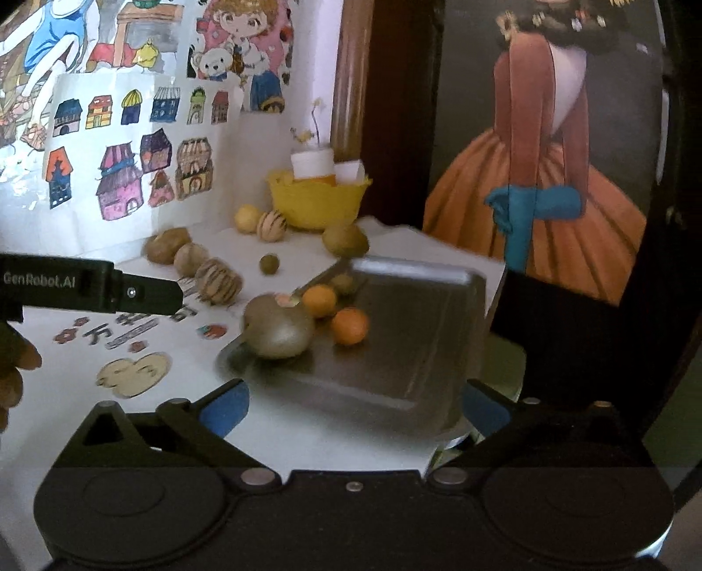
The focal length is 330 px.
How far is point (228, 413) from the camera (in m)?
0.106
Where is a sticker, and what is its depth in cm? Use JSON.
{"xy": [130, 379], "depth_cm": 22.5}
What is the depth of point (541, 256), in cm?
74.0
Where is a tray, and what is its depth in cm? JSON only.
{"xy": [400, 381], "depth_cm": 26.0}
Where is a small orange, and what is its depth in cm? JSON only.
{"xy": [349, 324], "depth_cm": 29.5}
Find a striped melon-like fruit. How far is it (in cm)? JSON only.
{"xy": [220, 284], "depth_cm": 32.8}
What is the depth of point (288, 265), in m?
0.470
